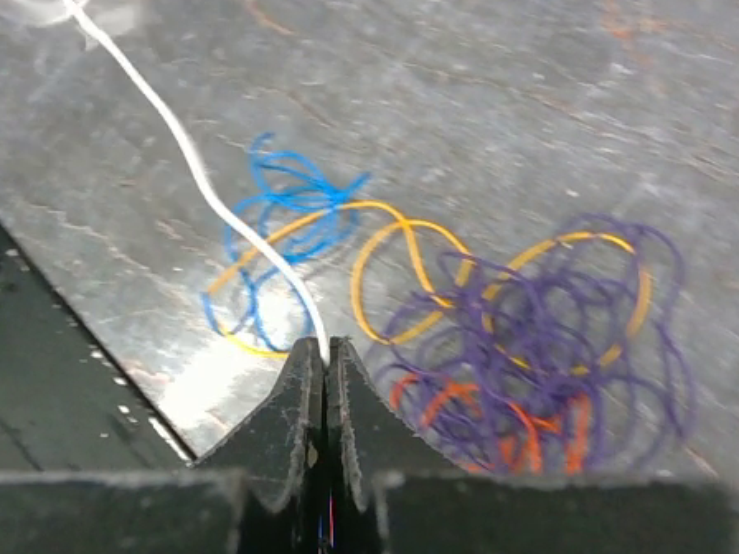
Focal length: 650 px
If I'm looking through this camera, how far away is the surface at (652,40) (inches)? ~12.8 inches
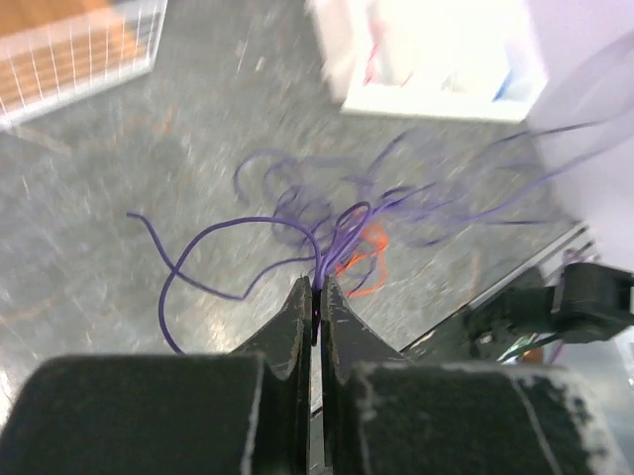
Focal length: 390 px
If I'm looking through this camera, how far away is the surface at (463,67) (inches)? ~21.9 inches
